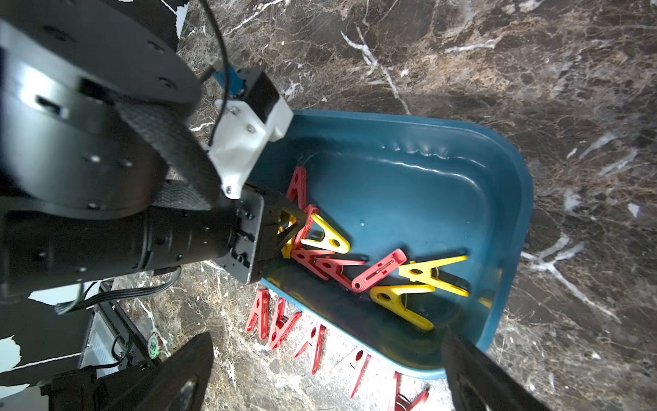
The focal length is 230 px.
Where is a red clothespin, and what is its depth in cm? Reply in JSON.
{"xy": [393, 260], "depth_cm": 21.4}
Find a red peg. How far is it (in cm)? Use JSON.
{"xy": [261, 304], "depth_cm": 29.4}
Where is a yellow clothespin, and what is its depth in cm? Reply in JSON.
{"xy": [386, 296], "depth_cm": 22.1}
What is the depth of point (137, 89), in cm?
7.7
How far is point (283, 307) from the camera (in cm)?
28.9
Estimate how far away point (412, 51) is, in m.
0.251
